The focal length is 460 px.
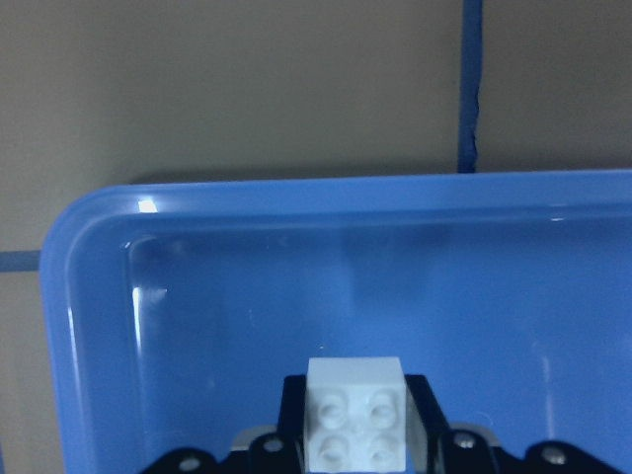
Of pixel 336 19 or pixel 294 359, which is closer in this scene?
pixel 336 19

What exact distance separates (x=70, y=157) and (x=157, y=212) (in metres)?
0.063

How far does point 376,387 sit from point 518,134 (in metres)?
0.144

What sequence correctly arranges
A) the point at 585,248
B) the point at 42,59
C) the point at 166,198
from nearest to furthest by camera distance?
the point at 166,198 → the point at 42,59 → the point at 585,248

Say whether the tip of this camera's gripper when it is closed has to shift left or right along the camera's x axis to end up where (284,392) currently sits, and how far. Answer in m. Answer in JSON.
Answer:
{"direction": "left", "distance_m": 0.023}

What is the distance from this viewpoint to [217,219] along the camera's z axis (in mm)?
203

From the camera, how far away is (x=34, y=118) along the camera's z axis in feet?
0.682

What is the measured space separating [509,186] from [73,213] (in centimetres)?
17.7

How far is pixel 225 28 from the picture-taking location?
0.668 ft

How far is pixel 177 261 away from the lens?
0.219 metres

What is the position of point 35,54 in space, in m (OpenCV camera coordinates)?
(-0.126, -0.082, 0.203)

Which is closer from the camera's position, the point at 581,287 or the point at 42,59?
the point at 42,59

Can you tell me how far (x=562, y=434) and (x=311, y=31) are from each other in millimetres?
242

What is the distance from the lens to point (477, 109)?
214mm

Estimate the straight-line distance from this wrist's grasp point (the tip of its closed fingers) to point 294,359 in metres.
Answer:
0.075

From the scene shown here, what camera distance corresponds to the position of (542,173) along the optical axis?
0.187 m

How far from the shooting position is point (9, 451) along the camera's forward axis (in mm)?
237

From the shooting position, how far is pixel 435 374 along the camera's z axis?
0.235 meters

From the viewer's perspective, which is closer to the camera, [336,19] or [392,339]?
[336,19]

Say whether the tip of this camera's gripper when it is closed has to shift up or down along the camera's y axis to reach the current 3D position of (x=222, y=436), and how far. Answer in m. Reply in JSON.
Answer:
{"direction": "down", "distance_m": 0.045}

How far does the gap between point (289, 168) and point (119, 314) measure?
0.105 meters

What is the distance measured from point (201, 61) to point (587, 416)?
0.265 meters

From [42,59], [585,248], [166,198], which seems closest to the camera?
[166,198]

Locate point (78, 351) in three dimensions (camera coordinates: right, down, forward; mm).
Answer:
(-102, 48, 194)

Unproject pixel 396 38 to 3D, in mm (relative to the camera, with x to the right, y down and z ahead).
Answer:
(35, -91, 207)

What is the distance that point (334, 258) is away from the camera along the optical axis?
222 millimetres

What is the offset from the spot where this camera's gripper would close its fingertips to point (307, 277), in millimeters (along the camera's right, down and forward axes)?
(-18, -38, 63)
